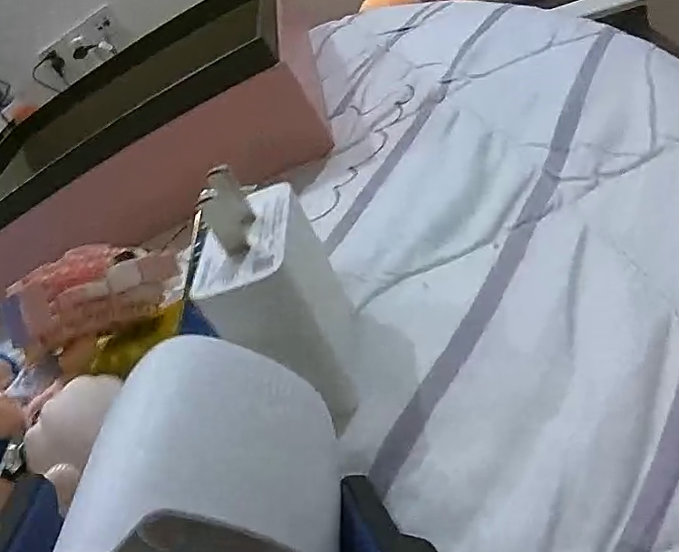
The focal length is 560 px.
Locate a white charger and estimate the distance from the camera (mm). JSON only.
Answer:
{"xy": [273, 286], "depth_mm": 116}

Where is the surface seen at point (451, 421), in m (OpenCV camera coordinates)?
(0.026, 0.031, 0.120)

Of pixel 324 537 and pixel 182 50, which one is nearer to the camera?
pixel 324 537

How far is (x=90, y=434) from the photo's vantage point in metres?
0.129

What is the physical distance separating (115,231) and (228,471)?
200 millimetres

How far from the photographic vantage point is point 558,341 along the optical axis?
0.123 meters

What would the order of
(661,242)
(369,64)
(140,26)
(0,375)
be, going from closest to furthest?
(661,242)
(0,375)
(369,64)
(140,26)

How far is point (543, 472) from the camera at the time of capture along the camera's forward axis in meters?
0.102

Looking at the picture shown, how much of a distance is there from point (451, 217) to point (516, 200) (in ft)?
0.070

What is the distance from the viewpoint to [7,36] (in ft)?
3.948

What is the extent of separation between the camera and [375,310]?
0.158 metres

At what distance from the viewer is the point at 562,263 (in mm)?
140

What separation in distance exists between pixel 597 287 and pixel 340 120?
0.163 m

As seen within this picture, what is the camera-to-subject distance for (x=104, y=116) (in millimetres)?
438

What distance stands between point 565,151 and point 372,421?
0.109 m

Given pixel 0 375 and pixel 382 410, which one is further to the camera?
pixel 0 375

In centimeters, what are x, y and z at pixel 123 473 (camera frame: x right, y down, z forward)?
(-3.5, 3.3, 8.5)

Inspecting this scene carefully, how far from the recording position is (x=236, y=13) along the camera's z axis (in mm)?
402
